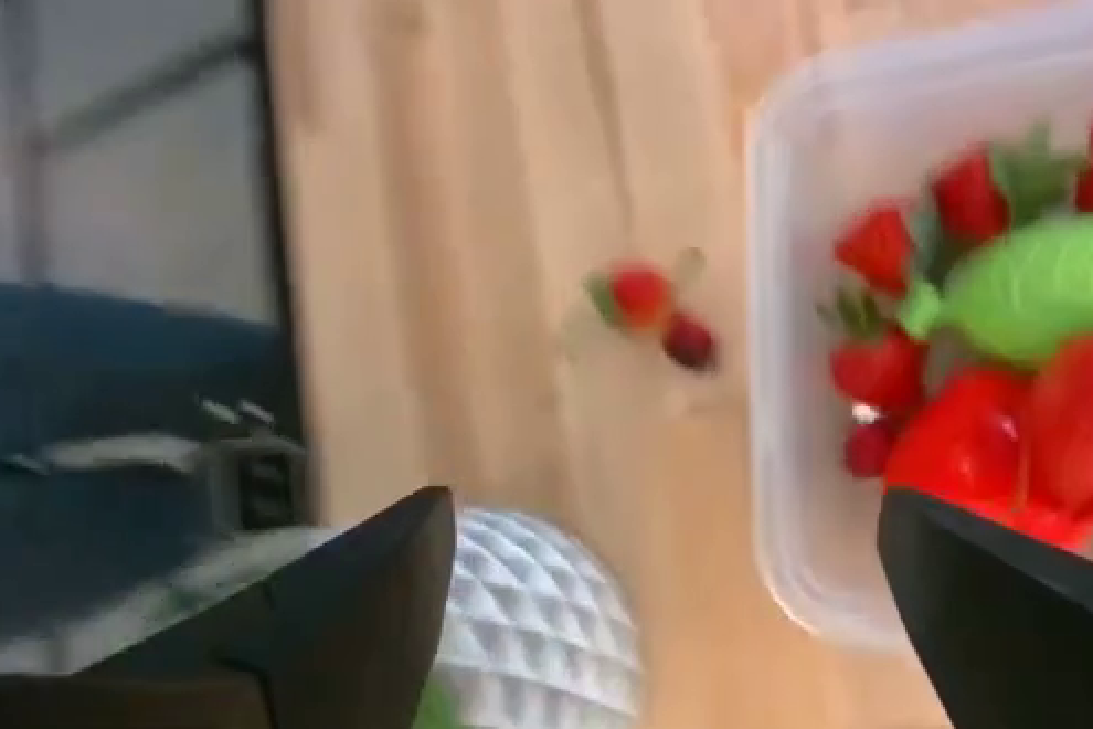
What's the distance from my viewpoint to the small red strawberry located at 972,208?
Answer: 233 mm
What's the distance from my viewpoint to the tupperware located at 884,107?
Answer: 274 mm
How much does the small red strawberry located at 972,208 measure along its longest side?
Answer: 29 mm
